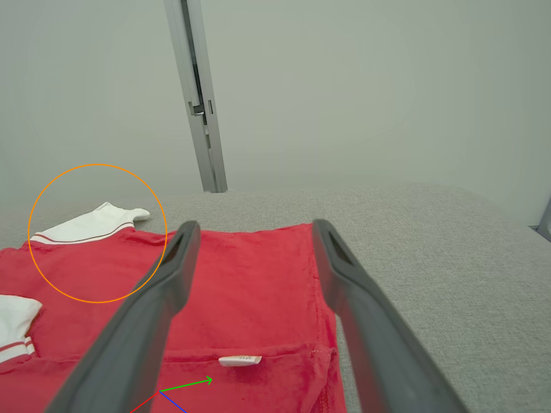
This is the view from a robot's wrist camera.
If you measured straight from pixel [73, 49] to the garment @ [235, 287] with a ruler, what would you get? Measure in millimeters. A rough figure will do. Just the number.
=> 782
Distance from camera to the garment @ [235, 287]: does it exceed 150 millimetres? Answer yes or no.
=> yes
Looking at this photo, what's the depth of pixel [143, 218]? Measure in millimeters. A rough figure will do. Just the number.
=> 432
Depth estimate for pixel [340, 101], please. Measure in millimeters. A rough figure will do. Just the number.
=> 731
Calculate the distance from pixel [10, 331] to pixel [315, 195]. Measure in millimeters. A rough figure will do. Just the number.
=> 437
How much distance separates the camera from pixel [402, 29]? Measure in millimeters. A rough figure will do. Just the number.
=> 659
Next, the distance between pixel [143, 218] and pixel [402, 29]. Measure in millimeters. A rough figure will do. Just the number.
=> 689
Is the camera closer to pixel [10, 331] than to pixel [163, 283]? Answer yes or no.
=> no
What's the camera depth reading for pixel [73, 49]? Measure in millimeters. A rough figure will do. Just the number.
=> 667
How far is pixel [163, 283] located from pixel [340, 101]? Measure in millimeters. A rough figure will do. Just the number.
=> 741
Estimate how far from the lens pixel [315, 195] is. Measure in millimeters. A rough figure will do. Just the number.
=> 497
